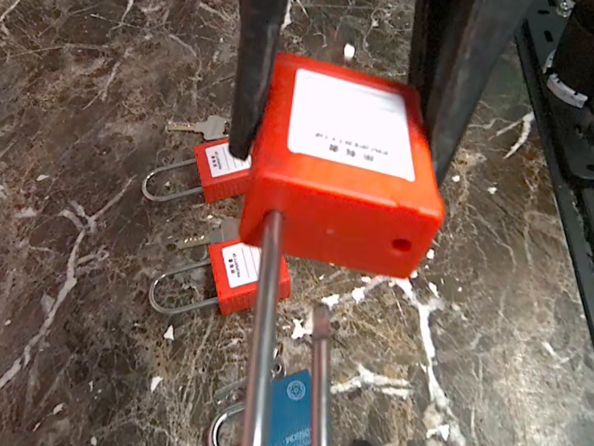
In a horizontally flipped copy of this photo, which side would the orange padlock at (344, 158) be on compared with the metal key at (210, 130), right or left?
left
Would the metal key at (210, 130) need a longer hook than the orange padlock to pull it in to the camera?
yes
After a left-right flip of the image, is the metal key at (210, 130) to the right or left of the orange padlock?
right
